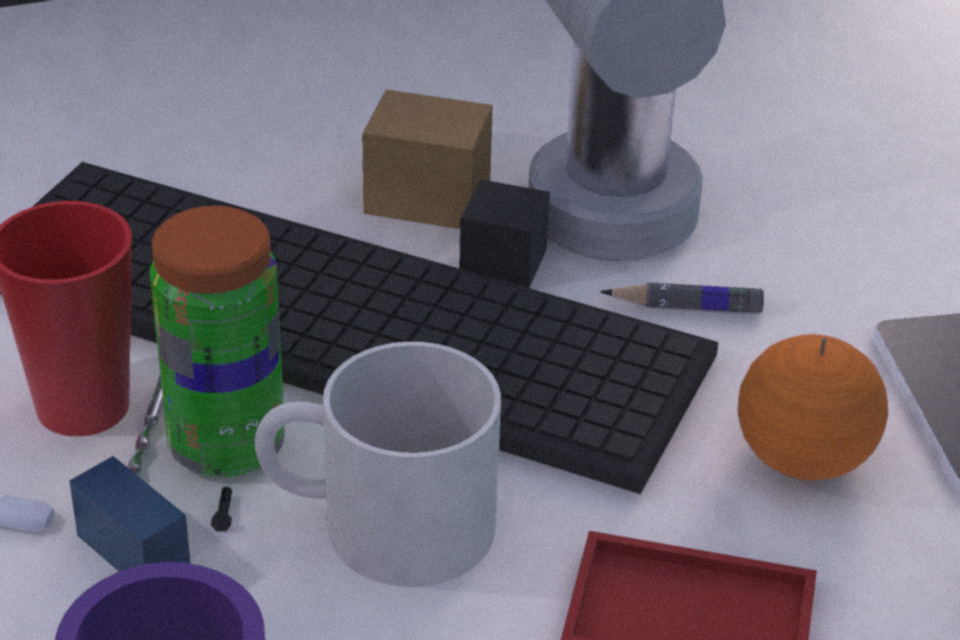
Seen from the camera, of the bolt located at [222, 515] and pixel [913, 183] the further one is pixel [913, 183].
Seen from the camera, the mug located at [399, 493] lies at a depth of 93.3 cm.
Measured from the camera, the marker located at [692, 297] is 114.9 cm away.
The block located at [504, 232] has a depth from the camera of 114.9 cm.
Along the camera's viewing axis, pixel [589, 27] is 109.7 cm out.
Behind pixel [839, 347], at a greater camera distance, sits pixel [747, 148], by 28.3 cm.
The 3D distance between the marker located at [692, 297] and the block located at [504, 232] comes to 11.9 cm.
